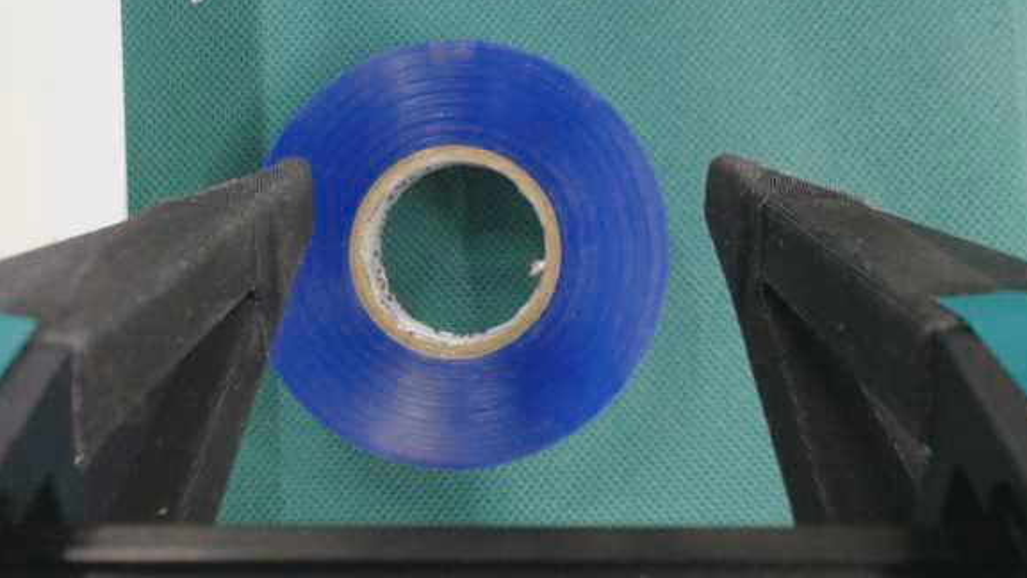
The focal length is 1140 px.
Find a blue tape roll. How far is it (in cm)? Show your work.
Pixel: (414, 407)
Opposite edges: (464, 42), (475, 467)
Apparent span = sqrt((475 - 464)^2 + (467 - 42)^2) = 425 px
Real span: about 7.3 cm
Depth = focal length * real span / apparent span = 1140 * 7.3 / 425 = 19.6 cm
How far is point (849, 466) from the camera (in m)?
0.115
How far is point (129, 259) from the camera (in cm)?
9.7
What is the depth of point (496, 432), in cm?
19.3
